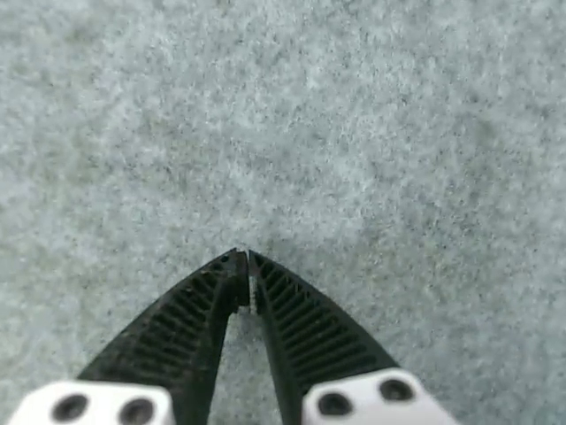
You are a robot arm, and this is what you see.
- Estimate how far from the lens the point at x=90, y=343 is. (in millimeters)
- 133 mm
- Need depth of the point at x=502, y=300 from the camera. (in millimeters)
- 146 mm
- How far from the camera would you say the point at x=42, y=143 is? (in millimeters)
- 135 mm
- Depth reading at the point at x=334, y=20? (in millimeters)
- 145 mm
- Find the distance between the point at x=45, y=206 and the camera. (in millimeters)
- 134 mm
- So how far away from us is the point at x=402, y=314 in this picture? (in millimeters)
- 142 mm
